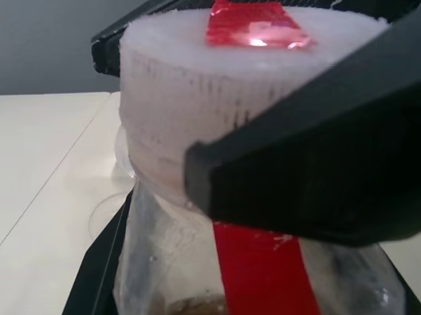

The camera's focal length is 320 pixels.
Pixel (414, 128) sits 4.1 cm from the camera.
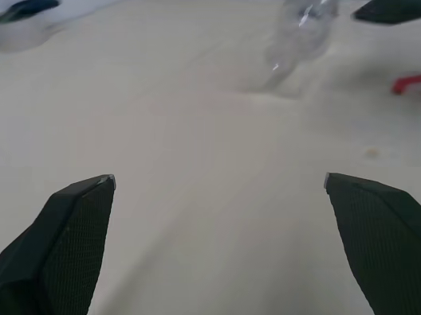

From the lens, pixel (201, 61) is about 39.8 cm away.
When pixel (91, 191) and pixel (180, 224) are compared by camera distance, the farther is pixel (180, 224).
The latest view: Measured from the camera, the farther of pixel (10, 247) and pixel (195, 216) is pixel (195, 216).
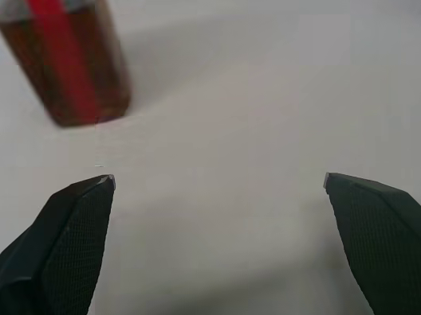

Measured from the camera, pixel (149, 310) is 9.5 cm away.
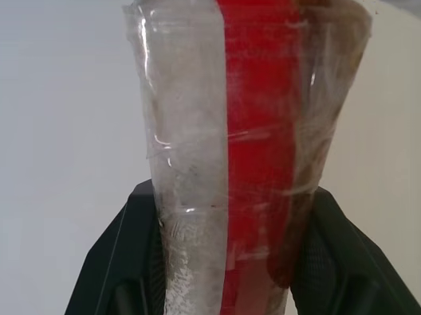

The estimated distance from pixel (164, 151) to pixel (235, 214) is 1.9 cm.
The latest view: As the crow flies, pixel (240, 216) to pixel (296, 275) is 2.3 cm.
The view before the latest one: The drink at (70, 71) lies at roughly 14.3 cm from the camera.
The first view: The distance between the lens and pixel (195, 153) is 5.1 cm.
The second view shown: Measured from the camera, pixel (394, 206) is 7.3 cm away.
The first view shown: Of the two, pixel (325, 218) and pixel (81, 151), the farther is pixel (81, 151).
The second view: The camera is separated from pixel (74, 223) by 7.0 cm.
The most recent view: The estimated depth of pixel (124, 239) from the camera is 6.4 cm.
